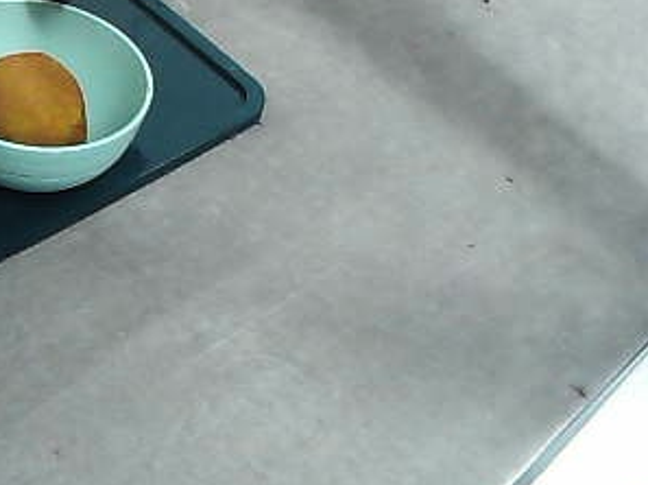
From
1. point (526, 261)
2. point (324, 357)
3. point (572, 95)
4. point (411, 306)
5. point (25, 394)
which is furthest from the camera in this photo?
point (572, 95)

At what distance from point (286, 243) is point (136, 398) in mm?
138

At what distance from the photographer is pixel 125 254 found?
518mm

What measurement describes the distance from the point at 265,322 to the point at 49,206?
0.431 feet

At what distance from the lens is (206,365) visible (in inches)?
19.00

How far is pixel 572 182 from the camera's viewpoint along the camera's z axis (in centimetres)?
66.2

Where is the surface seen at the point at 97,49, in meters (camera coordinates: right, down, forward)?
(-0.127, -0.108, 0.555)

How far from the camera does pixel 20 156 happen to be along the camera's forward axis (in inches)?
18.70

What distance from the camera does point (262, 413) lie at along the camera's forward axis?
47.3 centimetres

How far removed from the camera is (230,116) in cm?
60.8

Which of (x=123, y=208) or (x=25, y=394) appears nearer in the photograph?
(x=25, y=394)

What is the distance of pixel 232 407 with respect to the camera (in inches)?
18.53

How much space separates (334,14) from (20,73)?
10.79 inches

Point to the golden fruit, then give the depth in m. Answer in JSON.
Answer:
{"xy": [33, 99], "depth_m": 0.507}

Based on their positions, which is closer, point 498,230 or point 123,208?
point 123,208

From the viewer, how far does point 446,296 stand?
561mm

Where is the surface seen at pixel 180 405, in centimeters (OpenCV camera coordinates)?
(-6.8, 7.7, 46.3)

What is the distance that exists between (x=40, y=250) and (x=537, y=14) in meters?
0.46

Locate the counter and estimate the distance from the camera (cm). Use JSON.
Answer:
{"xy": [452, 208], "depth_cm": 61.3}
